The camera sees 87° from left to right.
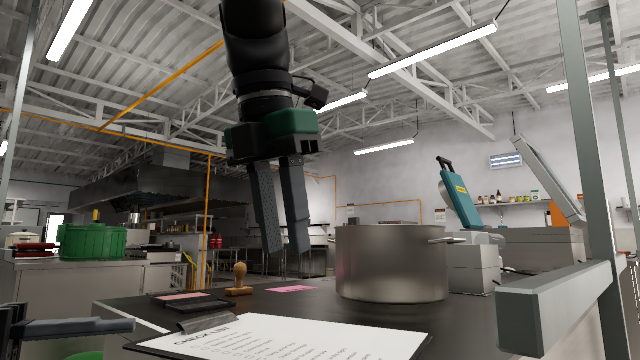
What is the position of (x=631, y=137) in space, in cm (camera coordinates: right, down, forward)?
(491.3, -67.0, 537.5)

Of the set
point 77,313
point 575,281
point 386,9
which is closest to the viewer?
point 575,281

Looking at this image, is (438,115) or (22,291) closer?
(22,291)

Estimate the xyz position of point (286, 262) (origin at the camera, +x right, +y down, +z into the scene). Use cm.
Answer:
(-102.8, 253.2, 1045.9)

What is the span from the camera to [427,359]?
36.4 centimetres

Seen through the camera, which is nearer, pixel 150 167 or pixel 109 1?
pixel 109 1

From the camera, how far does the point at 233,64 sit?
369 mm

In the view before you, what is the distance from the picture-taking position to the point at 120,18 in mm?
4278

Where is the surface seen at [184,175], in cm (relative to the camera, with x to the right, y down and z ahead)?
(-275.9, -9.2, 693.9)

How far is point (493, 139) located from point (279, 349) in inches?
284.63

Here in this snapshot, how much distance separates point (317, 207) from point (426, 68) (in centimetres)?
583.6

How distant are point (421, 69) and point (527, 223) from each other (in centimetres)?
359.6

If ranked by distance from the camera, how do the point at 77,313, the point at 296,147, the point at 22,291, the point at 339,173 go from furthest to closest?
the point at 339,173, the point at 77,313, the point at 22,291, the point at 296,147

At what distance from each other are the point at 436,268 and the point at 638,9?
4.645 m

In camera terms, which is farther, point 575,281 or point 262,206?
point 575,281

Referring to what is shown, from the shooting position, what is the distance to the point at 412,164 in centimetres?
795.7

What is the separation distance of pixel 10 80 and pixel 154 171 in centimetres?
244.7

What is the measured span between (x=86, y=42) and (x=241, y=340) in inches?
217.67

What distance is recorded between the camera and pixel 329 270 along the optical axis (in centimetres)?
881.2

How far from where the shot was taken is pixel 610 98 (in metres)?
5.620

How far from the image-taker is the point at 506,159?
21.529ft

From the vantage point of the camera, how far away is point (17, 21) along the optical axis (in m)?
4.280

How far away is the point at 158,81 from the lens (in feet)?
18.846
